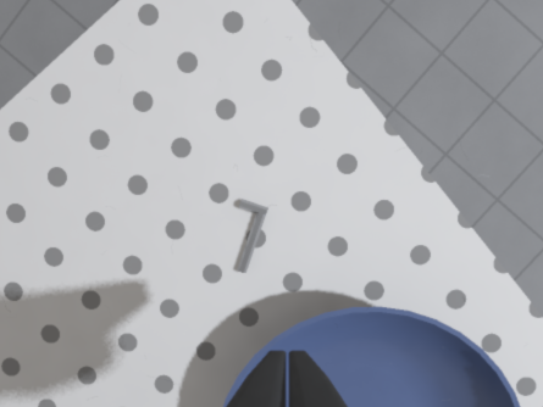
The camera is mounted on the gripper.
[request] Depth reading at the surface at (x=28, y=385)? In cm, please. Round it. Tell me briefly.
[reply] Estimated at 24 cm.
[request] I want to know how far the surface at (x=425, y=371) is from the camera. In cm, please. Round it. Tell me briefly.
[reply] Depth: 21 cm.
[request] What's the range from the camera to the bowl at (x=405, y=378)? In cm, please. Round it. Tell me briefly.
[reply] It's roughly 21 cm from the lens.
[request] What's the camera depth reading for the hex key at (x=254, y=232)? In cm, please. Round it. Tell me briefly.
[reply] The camera is 21 cm from the hex key at (x=254, y=232).
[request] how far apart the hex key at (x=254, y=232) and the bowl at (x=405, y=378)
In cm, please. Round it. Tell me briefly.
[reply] Somewhere around 14 cm.
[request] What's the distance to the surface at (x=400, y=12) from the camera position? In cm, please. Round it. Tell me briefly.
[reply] Roughly 21 cm from the viewpoint.
